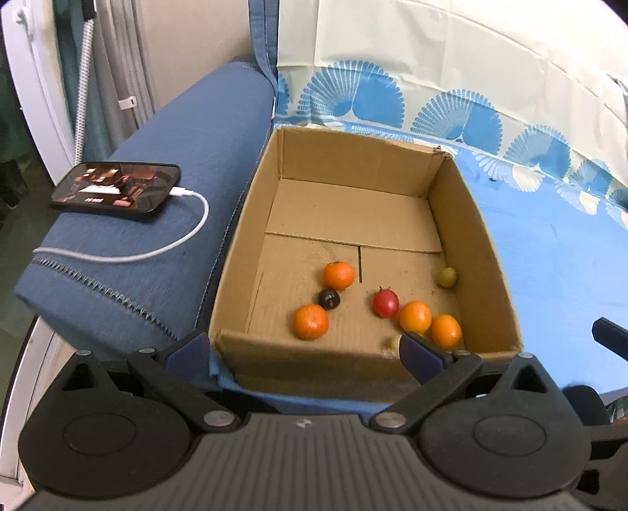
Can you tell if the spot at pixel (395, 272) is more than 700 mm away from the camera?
No.
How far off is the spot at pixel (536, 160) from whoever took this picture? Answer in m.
About 0.630 m.
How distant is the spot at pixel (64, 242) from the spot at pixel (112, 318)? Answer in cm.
About 10.1 cm.
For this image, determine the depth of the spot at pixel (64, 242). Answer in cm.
About 20.9 cm.
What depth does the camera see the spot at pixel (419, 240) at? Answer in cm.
About 41.9 cm.
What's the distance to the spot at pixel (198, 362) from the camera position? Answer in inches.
About 4.8 in.
